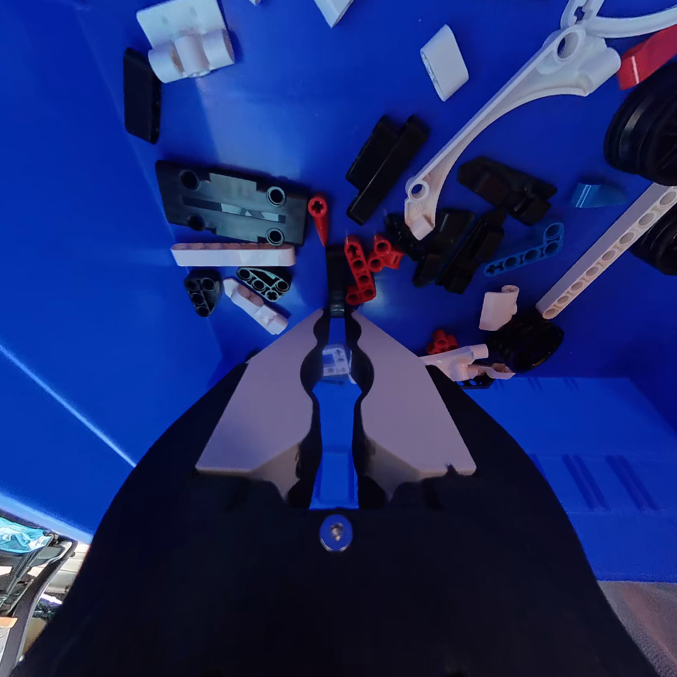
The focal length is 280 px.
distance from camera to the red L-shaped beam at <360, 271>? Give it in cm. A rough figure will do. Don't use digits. thirteen centimetres
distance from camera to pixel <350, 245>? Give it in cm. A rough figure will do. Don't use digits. thirteen centimetres
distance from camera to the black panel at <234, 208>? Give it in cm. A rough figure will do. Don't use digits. eleven centimetres
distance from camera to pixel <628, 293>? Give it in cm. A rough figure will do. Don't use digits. fourteen centimetres
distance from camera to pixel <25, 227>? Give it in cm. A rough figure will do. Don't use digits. seven centimetres
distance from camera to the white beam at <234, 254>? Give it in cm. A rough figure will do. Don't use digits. thirteen centimetres
